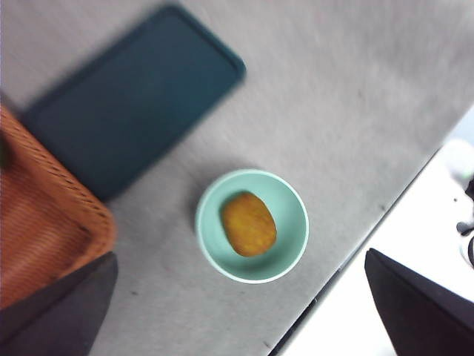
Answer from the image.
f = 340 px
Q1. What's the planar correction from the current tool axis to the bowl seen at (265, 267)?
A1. Right 2.4 cm / down 15.1 cm

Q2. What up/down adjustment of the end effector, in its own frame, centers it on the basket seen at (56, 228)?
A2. Down 11.6 cm

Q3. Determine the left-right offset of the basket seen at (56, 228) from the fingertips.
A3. Left 21.2 cm

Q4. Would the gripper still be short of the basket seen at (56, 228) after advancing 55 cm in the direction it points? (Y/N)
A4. N

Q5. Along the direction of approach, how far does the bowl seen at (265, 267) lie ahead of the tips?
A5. 20.9 cm

